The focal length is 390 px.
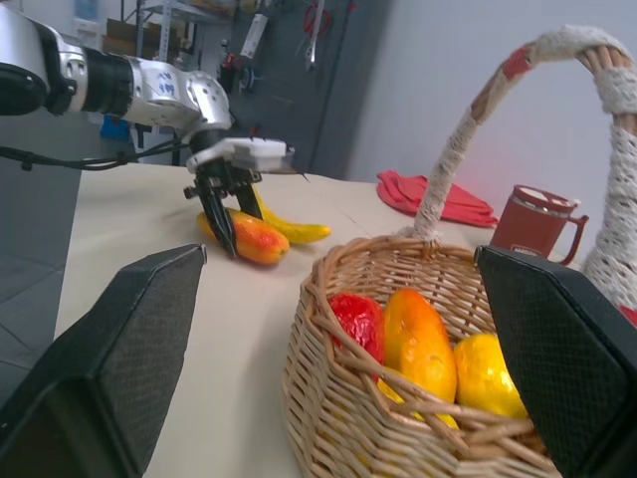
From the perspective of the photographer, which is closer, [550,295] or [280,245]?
[550,295]

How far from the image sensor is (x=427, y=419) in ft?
0.500

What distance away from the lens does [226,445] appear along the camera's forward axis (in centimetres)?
22.6

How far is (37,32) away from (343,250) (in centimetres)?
28.9

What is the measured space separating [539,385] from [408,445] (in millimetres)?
103

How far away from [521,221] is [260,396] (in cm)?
47.3

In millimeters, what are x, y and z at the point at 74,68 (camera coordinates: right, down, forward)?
(-197, -139, 320)

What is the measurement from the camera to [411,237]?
0.312 meters

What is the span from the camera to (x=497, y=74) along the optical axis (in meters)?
0.239

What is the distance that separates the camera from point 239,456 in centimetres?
22.2

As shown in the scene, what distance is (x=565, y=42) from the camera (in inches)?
7.43

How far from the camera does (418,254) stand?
315 millimetres

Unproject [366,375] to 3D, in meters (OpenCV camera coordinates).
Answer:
(0.022, 0.058, 0.166)

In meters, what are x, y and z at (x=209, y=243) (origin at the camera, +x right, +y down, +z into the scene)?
(-0.115, 0.006, 0.436)

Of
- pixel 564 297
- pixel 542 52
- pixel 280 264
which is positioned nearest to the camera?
pixel 564 297

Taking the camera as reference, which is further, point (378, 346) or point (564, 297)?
point (378, 346)

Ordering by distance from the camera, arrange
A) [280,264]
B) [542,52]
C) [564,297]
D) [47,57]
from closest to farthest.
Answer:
[564,297]
[542,52]
[47,57]
[280,264]

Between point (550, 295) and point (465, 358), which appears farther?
point (465, 358)

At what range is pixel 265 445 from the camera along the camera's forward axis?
23.1cm

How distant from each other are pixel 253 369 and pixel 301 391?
79 millimetres

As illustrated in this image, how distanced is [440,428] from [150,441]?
0.118 meters

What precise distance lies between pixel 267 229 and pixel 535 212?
1.281 feet

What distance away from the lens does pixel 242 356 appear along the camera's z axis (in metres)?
0.290
